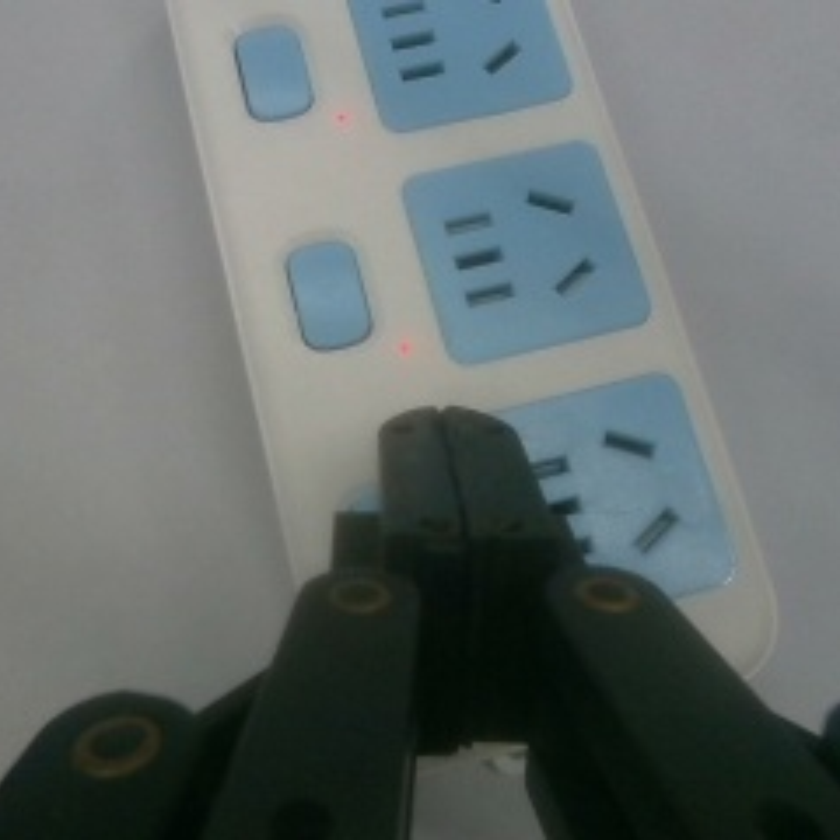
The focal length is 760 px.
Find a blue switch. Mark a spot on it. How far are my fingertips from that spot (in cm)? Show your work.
Where the fingertips would meet: pixel (433, 464), depth ~ 11.2 cm
Blue switch: pixel (323, 288), depth ~ 12.3 cm
Forward = object depth - fingertip depth = 12.3 - 11.2 = 1.1 cm
Right of the fingertips ~ -1.7 cm
Down from the fingertips ~ -2.8 cm
Total distance = sqrt(forward**2 + right**2 + down**2) = sqrt(1.1**2 + (-1.7)**2 + (-2.8)**2) = 3.5 cm
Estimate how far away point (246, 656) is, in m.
0.140
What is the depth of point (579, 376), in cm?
12.1
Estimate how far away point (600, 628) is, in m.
0.067
